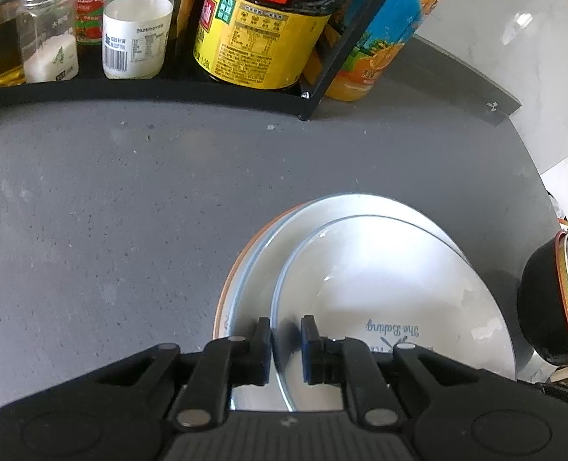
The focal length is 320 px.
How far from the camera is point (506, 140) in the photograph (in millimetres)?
506

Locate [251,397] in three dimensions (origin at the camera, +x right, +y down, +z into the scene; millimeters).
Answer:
(-14, 72, 126)

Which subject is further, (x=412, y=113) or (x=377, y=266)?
(x=412, y=113)

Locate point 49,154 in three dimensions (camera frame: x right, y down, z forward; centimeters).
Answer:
(-17.0, -5.8, 18.4)

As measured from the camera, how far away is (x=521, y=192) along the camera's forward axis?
436 millimetres

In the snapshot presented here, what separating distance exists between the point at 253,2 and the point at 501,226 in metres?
0.39

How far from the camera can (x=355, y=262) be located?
19.1cm

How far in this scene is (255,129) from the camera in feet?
0.85

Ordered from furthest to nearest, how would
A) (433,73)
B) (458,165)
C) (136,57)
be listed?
(433,73), (458,165), (136,57)

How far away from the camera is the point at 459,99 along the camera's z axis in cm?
47.9

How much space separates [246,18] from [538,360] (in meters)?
0.48

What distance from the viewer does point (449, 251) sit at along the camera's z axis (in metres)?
0.20

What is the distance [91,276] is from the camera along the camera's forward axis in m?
0.17

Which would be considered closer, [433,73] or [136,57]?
[136,57]

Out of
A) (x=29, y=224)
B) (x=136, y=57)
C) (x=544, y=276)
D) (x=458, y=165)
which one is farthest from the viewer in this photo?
(x=458, y=165)

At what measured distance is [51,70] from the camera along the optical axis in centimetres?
17.7

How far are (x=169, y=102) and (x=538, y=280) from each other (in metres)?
0.40

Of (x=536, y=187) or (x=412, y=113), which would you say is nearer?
(x=412, y=113)

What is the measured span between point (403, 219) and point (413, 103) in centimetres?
26.8

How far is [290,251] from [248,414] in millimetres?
111

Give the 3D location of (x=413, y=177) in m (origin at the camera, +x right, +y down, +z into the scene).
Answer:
(0.134, -0.057, 0.313)

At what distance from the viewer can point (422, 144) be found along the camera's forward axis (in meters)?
0.35

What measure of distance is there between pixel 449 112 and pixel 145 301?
0.48 metres
